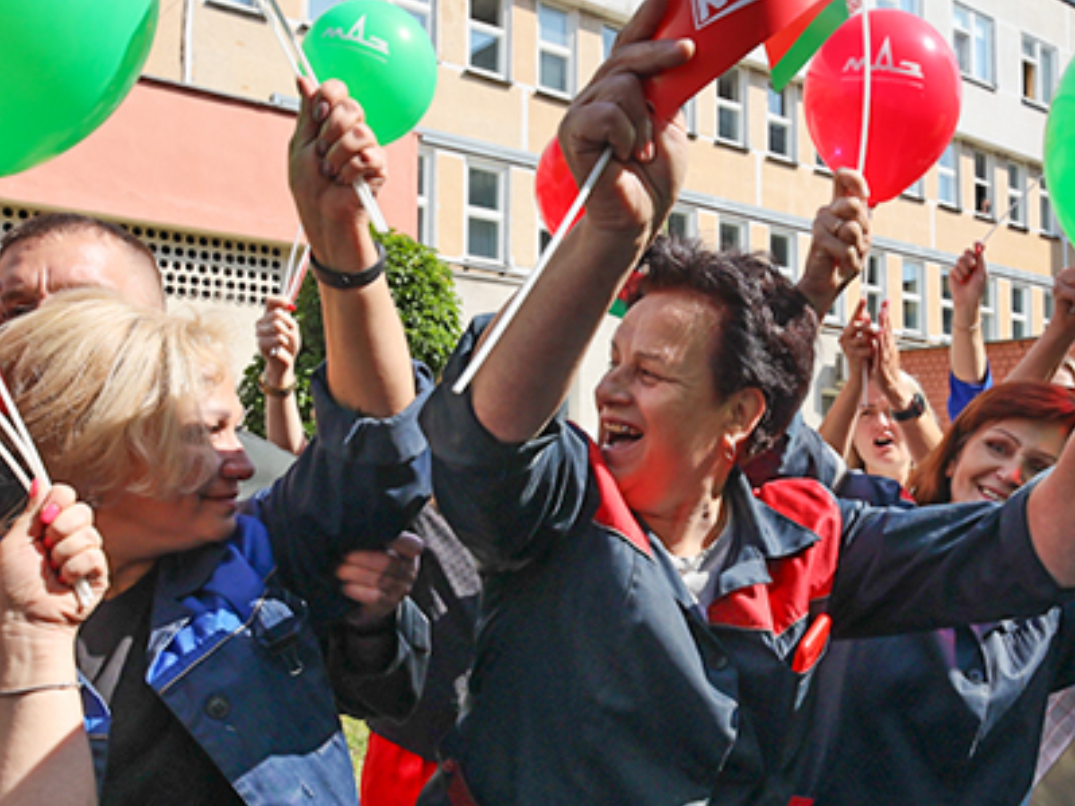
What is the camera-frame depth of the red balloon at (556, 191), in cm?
353.3
